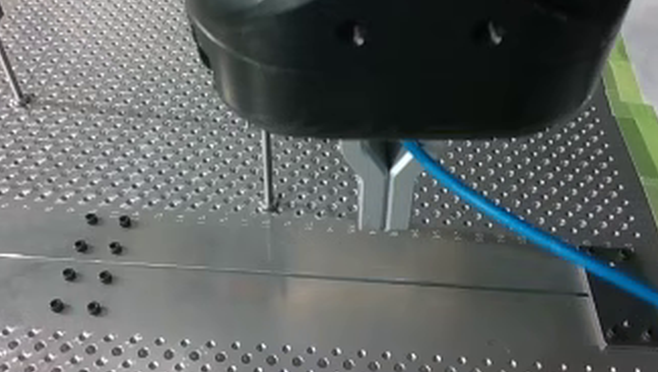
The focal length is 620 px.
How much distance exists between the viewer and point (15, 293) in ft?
1.690

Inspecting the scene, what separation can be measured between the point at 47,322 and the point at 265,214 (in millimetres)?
202

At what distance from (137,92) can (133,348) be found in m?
0.312

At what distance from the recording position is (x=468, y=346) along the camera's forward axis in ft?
1.646

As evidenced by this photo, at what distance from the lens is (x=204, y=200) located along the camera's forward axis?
1.943 feet

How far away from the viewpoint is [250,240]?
562mm

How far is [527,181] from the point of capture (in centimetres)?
62.7

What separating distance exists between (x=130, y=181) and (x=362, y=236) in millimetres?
231

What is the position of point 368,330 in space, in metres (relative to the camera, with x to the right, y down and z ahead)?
(0.032, 0.118, 0.507)

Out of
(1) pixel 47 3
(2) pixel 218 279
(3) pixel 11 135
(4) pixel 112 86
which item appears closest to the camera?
(2) pixel 218 279

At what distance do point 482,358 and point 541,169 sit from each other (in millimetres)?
234

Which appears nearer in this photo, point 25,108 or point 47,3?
point 25,108

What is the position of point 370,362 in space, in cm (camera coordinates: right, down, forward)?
(3.3, 14.0, 49.0)

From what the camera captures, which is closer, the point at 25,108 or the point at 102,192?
the point at 102,192

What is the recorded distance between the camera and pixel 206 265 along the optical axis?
54.2 cm

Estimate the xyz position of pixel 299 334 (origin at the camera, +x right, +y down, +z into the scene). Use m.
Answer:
(-0.024, 0.120, 0.502)

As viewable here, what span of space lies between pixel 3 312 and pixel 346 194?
1.021 feet

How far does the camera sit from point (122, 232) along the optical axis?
0.561 m

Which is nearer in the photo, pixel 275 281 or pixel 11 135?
pixel 275 281

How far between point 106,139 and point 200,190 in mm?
122

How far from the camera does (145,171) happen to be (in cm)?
61.2

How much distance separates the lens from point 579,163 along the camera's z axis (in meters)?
0.649

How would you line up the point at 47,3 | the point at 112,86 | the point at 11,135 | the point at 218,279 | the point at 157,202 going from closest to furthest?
1. the point at 218,279
2. the point at 157,202
3. the point at 11,135
4. the point at 112,86
5. the point at 47,3
